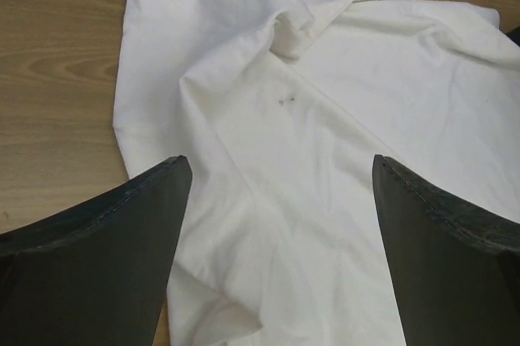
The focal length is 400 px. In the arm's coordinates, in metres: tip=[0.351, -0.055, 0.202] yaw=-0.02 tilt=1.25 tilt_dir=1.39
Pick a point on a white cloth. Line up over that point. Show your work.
White cloth: pixel (278, 89)
Where the gripper would land: (194, 205)
Gap right in the picture ≈ 0.071 m
Gap up in the picture ≈ 0.110 m
Picture right, in the arm's axes = (cos(yaw), sin(yaw)) = (cos(-0.02), sin(-0.02)) = (1.000, -0.020)
Picture up, in the arm's axes = (-sin(yaw), cos(yaw)) = (0.020, 1.000)
Move = gap right * picture right + gap up * picture up = 0.071 * (1.000, -0.020) + 0.110 * (0.020, 1.000) = (0.073, 0.109) m
Target = tip + move = (0.351, -0.055) + (0.073, 0.109) = (0.424, 0.054) m
Length of the move = sqrt(0.073^2 + 0.109^2) = 0.131 m
Lined up already (within 0.02 m)? 0.131 >= 0.02, so no
